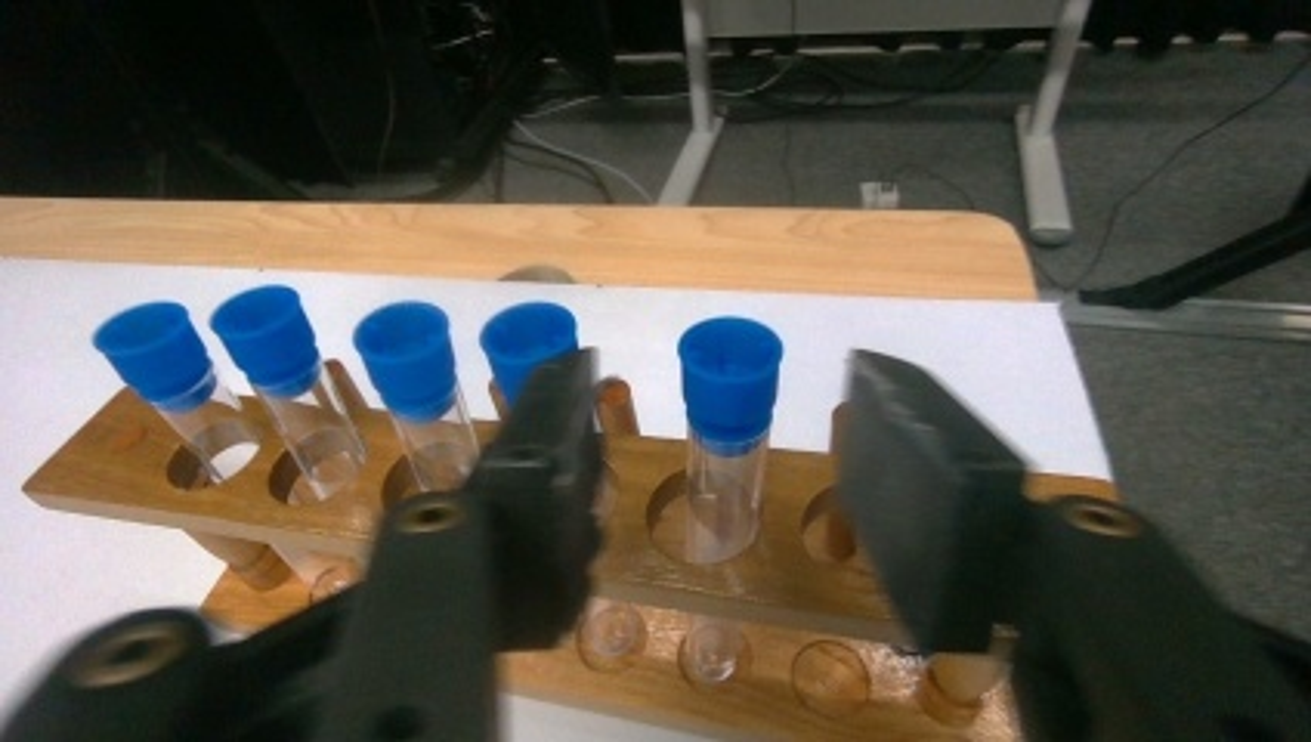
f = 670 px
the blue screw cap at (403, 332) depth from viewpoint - 12.2 cm.
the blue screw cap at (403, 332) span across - 1.5 cm.
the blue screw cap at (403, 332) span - 2.2 cm.
